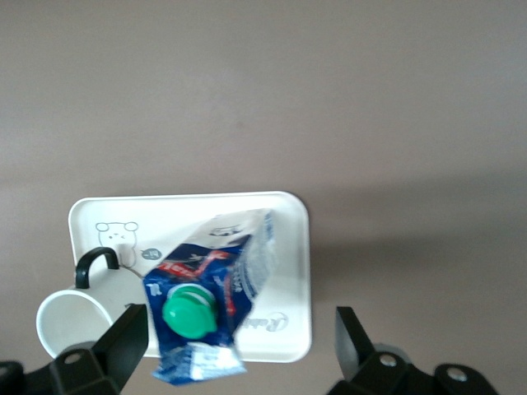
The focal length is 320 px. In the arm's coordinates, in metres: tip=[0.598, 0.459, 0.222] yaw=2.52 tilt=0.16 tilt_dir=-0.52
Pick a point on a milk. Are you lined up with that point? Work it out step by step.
Milk: pixel (209, 288)
Going straight down, the gripper lands at: (283, 223)
Gap right in the picture ≈ -0.022 m
Gap up in the picture ≈ 0.009 m, ignoring height (the point only appears below the landing spot because of the viewpoint)
Picture right, in the arm's axes = (cos(yaw), sin(yaw)) = (cos(2.52), sin(2.52)) = (-0.813, 0.582)
Picture up, in the arm's axes = (-sin(yaw), cos(yaw)) = (-0.582, -0.813)
Move = gap right · picture right + gap up · picture up = -0.022 · (-0.813, 0.582) + 0.009 · (-0.582, -0.813) = (0.013, -0.020) m
New position = tip + move = (0.598, 0.459) + (0.013, -0.020) = (0.611, 0.439) m
Length of the move = √(0.013² + (-0.020)²) = 0.024 m
Lined up (within 0.02 m)? 0.024 ≥ 0.02, so no
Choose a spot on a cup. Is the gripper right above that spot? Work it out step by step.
Cup: pixel (72, 322)
Going straight down, the gripper lands at: (283, 223)
Gap right in the picture ≈ -0.265 m
Gap up in the picture ≈ -0.123 m
Picture right, in the arm's axes = (cos(yaw), sin(yaw)) = (cos(2.52), sin(2.52)) = (-0.813, 0.582)
Picture up, in the arm's axes = (-sin(yaw), cos(yaw)) = (-0.582, -0.813)
Move = gap right · picture right + gap up · picture up = -0.265 · (-0.813, 0.582) + (-0.123) · (-0.582, -0.813) = (0.287, -0.054) m
New position = tip + move = (0.598, 0.459) + (0.287, -0.054) = (0.885, 0.405) m
Length of the move = √(0.287² + (-0.054)²) = 0.292 m
Lined up (within 0.02 m)? 0.292 ≥ 0.02, so no
